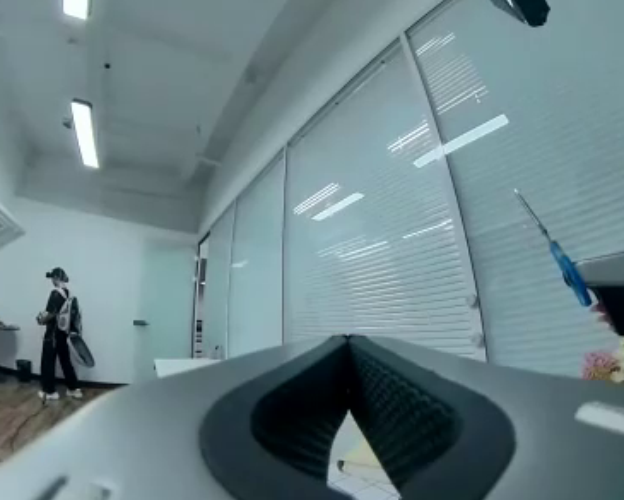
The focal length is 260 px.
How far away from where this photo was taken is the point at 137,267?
3.712 meters

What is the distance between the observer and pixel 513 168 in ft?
1.794

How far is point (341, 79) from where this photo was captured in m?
1.290

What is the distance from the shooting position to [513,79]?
0.530 m

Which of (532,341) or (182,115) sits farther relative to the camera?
(182,115)

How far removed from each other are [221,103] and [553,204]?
121.38 inches

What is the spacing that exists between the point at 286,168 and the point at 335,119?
54.4 centimetres

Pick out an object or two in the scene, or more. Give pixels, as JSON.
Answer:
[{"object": "blue screwdriver", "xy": [559, 264]}, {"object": "person", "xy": [60, 327]}]

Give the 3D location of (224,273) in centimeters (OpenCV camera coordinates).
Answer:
(-88.0, 24.1, 262.7)

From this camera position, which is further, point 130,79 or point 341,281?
point 130,79

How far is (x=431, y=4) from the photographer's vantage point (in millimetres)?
761

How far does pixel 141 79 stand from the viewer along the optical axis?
222.4 cm

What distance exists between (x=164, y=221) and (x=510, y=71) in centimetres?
461.7

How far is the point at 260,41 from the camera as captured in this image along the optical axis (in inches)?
74.39

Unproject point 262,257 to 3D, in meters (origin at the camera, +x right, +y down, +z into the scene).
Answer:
(-0.355, 0.058, 1.874)

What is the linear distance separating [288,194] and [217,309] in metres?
1.641

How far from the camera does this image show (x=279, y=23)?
177.0cm

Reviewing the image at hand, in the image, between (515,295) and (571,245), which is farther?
(515,295)
